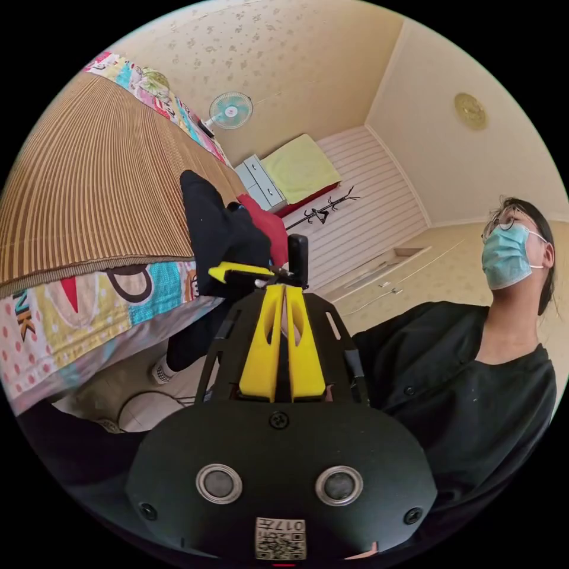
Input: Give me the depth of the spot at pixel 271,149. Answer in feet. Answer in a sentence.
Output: I'd estimate 6.9 ft.
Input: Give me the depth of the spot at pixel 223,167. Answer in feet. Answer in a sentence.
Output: I'd estimate 3.2 ft.
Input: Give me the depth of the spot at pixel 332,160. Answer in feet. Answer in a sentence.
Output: I'd estimate 7.7 ft.
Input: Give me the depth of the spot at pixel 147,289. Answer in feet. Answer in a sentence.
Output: I'd estimate 0.6 ft.
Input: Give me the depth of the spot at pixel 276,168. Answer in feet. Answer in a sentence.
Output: I'd estimate 7.2 ft.
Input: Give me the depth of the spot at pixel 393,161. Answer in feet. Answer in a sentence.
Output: I'd estimate 7.1 ft.
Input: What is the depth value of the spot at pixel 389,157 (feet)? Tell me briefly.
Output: Depth: 7.1 ft.
